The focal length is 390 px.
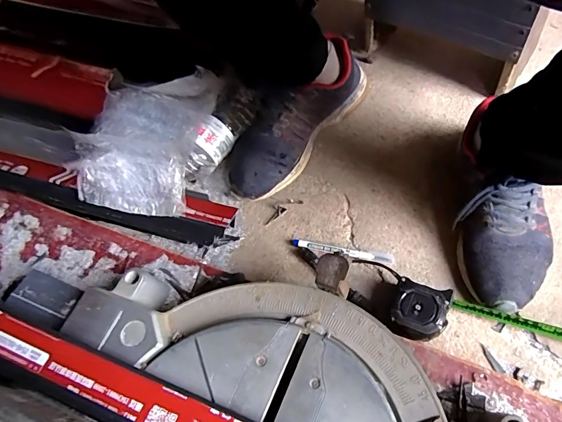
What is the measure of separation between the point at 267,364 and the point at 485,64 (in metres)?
0.601

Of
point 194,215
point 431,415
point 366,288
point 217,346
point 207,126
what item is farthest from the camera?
point 207,126

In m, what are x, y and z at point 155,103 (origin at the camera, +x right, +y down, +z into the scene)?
(-0.168, -0.145, 0.593)

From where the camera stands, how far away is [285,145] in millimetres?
571

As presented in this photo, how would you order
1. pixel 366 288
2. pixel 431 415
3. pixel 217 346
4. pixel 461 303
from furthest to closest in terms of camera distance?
pixel 366 288 → pixel 461 303 → pixel 217 346 → pixel 431 415

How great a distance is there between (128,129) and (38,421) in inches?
14.48

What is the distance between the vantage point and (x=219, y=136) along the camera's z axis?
0.604 m

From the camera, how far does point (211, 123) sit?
602 millimetres

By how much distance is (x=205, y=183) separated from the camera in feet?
2.080

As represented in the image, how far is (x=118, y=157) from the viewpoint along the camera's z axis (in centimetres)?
52.8

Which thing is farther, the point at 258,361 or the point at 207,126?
the point at 207,126

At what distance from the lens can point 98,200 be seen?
1.857 ft

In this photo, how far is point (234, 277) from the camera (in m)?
0.481

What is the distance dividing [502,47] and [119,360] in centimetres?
61.7

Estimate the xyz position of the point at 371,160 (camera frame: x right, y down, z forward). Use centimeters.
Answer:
(13.9, -7.5, 58.1)

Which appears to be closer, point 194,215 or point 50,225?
point 194,215

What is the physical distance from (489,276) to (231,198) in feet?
1.242

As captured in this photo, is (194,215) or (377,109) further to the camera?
(377,109)

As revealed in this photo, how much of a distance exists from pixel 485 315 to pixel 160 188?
0.446 meters

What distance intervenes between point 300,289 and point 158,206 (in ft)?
0.800

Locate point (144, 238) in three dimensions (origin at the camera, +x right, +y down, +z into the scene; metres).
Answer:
(-0.193, 0.043, 0.601)

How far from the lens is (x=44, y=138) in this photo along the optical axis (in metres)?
0.615

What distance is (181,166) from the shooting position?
525mm
